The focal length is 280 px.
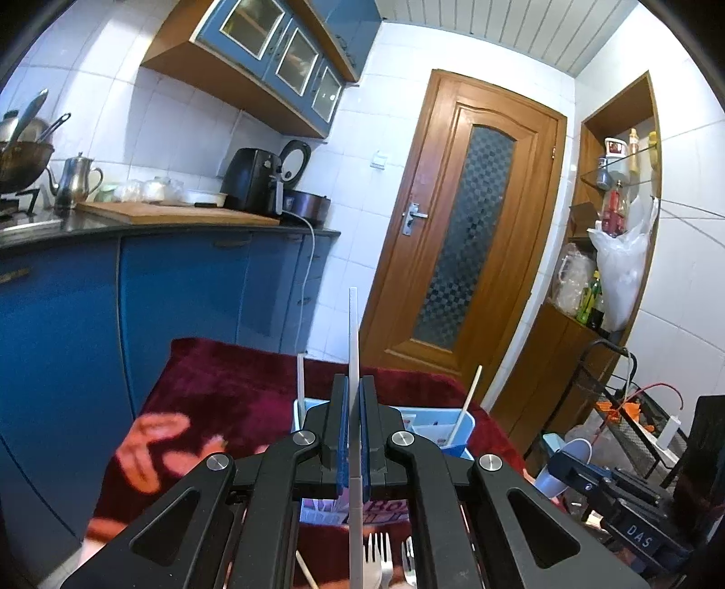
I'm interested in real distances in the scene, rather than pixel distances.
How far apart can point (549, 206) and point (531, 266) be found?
365mm

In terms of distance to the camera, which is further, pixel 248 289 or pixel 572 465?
pixel 248 289

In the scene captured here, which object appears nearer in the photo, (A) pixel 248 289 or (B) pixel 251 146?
(A) pixel 248 289

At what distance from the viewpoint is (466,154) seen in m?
1.250

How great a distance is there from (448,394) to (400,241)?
1064 mm

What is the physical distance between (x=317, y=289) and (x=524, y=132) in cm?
152.8

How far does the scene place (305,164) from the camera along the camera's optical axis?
1.445 meters

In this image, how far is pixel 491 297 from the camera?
140.7cm

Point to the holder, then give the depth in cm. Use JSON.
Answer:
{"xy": [467, 424], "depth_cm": 27.9}

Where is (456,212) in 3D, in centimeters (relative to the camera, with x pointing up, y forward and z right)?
(51.6, 134.5, 53.0)

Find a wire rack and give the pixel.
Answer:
[630,425]

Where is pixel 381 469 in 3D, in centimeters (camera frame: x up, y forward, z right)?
(-4.4, 6.9, 0.7)

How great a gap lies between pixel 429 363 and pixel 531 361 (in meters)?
0.597

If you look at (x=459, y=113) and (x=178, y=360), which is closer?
(x=178, y=360)

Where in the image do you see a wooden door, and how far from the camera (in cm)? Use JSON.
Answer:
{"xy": [467, 236], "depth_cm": 136.5}

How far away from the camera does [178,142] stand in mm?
809

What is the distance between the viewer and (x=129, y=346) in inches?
18.31

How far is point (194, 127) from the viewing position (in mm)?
843

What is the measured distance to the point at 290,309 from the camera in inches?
51.47

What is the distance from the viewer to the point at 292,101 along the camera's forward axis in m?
0.954

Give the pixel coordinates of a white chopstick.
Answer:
[354, 335]
